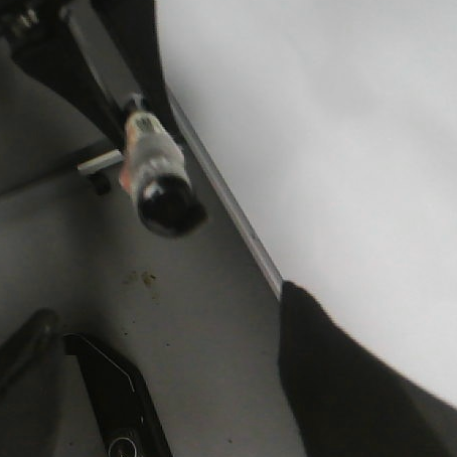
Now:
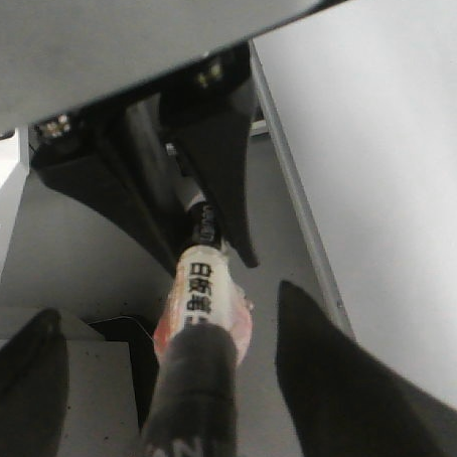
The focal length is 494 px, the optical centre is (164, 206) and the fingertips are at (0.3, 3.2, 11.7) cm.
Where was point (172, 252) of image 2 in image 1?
[119, 124]
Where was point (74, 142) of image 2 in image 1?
[43, 30]
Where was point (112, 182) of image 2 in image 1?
[71, 65]
